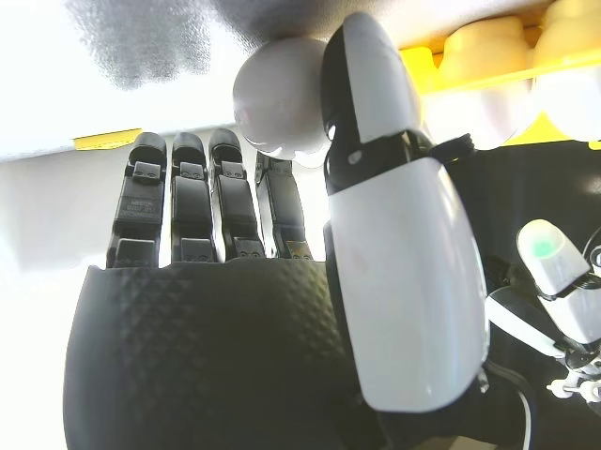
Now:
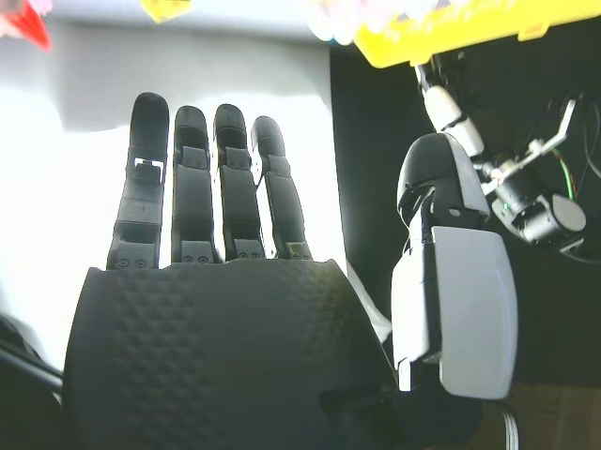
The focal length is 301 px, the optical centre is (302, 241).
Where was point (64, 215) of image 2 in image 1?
[37, 361]
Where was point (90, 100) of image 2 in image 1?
[53, 235]
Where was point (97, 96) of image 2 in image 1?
[60, 228]
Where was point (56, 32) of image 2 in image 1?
[5, 170]
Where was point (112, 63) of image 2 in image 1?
[74, 187]
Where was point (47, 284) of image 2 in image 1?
[26, 433]
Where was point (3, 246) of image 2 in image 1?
out of view
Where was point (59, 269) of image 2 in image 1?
[38, 416]
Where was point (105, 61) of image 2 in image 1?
[66, 187]
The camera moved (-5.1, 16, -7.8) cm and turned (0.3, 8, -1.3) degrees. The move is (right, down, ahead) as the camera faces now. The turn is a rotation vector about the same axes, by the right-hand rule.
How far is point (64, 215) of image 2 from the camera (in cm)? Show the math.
Match in image 1: (37, 361)
Lens distortion: too large to triangulate
Depth by eye ≈ 34.6 cm
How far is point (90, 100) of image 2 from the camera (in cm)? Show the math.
Match in image 1: (53, 235)
Lens distortion: too large to triangulate
Depth by eye ≈ 34.8 cm
